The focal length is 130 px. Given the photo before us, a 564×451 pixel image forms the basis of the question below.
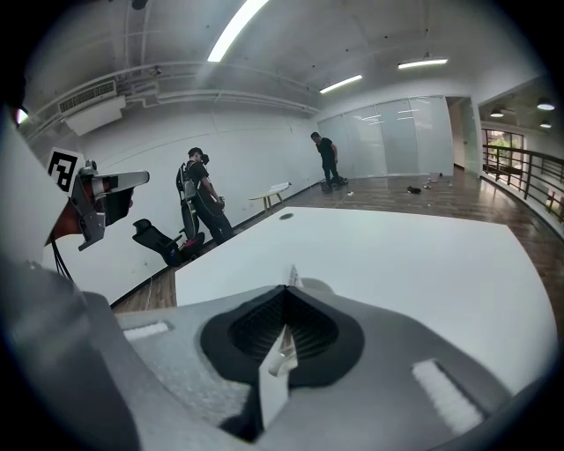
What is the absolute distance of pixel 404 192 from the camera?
215.5cm

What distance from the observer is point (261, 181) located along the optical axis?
3084 mm

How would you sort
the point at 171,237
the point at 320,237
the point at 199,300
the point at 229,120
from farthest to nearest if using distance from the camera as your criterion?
the point at 229,120
the point at 171,237
the point at 320,237
the point at 199,300

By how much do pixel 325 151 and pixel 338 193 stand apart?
1.076m

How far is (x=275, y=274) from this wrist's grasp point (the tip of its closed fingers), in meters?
0.189

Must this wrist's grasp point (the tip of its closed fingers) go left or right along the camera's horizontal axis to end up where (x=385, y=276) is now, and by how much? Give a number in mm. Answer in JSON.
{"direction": "right", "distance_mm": 180}

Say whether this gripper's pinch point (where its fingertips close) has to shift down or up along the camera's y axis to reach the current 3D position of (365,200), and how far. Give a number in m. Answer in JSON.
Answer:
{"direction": "up", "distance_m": 0.539}

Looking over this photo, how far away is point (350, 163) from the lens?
405.6cm

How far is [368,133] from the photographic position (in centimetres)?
323.0

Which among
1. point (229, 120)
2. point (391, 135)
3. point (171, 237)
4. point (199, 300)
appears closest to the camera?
point (199, 300)

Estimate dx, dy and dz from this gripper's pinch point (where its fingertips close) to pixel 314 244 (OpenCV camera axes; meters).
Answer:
(0.076, -0.003, 0.240)

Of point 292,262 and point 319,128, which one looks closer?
point 292,262

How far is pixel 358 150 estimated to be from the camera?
3.694 metres

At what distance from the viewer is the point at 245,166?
8.988ft

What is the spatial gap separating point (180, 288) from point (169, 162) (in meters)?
2.493

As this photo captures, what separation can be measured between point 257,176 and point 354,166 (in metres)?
3.224

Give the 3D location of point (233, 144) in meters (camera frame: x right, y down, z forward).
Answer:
(-1.148, -1.712, 2.452)

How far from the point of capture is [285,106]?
2.868m

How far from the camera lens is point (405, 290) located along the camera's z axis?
159 mm

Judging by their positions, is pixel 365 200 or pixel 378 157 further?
pixel 378 157

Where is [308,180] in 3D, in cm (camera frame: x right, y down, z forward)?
(71.4, -153.2, 437.3)

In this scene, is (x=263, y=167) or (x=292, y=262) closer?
(x=292, y=262)

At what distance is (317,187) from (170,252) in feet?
13.839

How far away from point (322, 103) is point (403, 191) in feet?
12.601

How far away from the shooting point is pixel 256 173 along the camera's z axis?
9.690 feet

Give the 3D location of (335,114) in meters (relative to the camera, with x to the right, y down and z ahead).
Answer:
(1.551, -3.643, 3.505)

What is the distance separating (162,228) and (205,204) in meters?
1.168
